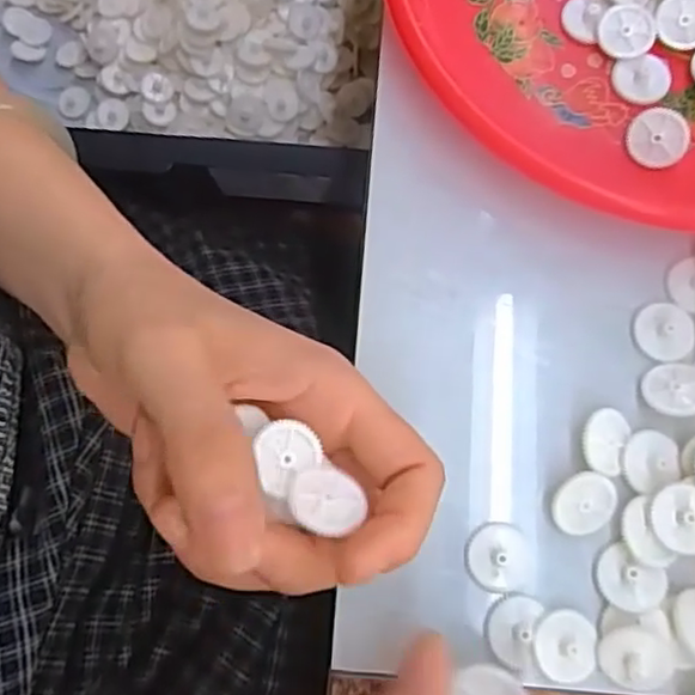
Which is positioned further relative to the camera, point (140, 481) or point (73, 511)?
point (73, 511)

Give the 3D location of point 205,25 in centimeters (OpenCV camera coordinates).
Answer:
(-9.0, -20.3, 46.4)

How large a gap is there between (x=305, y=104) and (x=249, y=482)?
1.157ft

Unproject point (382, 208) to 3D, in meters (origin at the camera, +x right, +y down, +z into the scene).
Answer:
(0.013, -0.054, 0.289)

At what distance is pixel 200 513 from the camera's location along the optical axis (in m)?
0.18

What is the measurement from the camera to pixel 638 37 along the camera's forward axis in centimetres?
28.2

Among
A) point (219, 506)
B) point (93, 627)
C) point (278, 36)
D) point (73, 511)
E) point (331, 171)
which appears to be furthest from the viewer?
point (278, 36)

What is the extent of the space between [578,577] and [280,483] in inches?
4.23

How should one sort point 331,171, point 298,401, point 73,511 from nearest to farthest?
point 298,401, point 73,511, point 331,171

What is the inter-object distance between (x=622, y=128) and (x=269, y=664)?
0.27m

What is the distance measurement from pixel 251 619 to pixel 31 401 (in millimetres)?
135

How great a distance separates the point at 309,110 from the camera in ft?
1.58

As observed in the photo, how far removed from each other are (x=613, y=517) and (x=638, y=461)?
20 mm

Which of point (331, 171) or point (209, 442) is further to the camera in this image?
point (331, 171)

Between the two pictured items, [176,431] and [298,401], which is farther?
[298,401]

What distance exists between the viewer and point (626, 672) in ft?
0.80

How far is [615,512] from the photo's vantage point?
25.5 cm

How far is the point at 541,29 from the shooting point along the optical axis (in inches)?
11.53

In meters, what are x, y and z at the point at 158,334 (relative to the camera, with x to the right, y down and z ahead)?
(-0.049, -0.004, 0.199)

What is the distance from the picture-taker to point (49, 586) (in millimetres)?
296

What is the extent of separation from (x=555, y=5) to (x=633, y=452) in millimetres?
178

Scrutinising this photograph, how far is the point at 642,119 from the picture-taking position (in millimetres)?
274

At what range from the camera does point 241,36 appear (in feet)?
1.56
